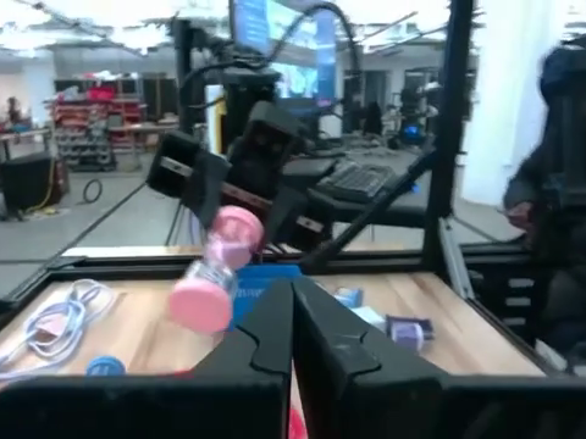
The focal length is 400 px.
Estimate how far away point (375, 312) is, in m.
0.62
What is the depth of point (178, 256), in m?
0.81
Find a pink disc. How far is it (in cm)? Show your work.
Location: (199, 300)
Endpoints: (169, 305), (231, 305)
Span in pixels = 231 - 169 = 62 px
Actual span ≈ 4.2 cm
Distance from the camera = focal length * actual span / span in pixels = 400 * 4.2 / 62 = 27.1 cm
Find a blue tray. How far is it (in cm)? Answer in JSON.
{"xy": [256, 276], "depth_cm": 63.6}
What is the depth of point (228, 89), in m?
0.42
